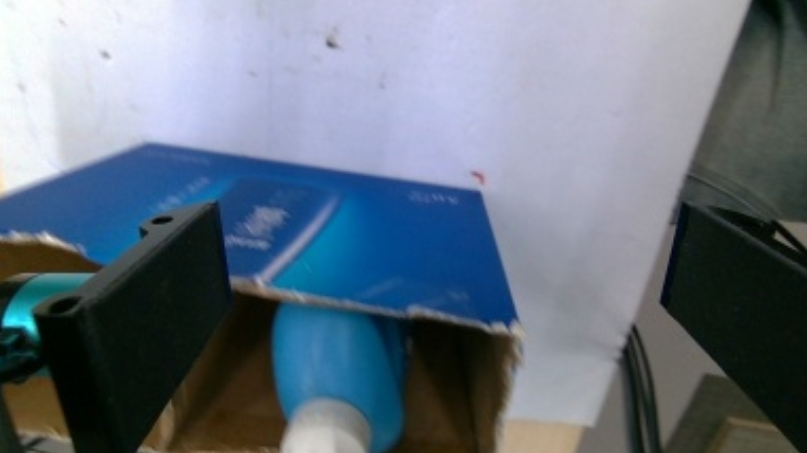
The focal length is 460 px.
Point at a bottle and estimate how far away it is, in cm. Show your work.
Pixel: (339, 350)
Edge pixels: (276, 382), (403, 382)
Size in pixels = 403 - 276 = 127 px
Actual size ≈ 5.5 cm
Depth = focal length × actual size / size in pixels = 460 × 5.5 / 127 = 19.9 cm
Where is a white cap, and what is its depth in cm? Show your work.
Pixel: (327, 428)
Edge pixels: (287, 429), (369, 429)
Size in pixels = 369 - 287 = 82 px
Actual size ≈ 3.2 cm
Depth = focal length × actual size / size in pixels = 460 × 3.2 / 82 = 18.0 cm
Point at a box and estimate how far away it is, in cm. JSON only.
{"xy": [344, 240], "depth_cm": 23.1}
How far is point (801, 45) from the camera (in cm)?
36.9
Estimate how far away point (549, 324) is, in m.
0.372
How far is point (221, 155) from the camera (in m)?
0.322
